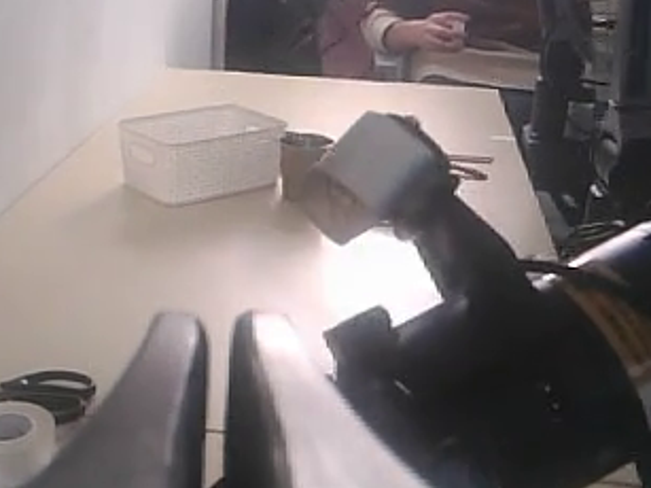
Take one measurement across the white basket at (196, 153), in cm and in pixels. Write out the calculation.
Real size ≈ 18.9 cm
Edge pixels: (123, 167), (278, 142)
Size in the image = √((278 − 123)² + (167 − 142)²) = 157 px
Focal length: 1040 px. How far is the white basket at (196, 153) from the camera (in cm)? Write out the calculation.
Depth = focal length × real size / size in the image = 1040 × 18.9 / 157 = 125.2 cm
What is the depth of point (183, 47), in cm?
199.6
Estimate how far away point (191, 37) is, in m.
2.046
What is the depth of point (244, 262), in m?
1.022
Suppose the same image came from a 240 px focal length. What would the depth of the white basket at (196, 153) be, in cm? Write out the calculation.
Depth = focal length × real size / size in the image = 240 × 18.9 / 157 = 28.9 cm
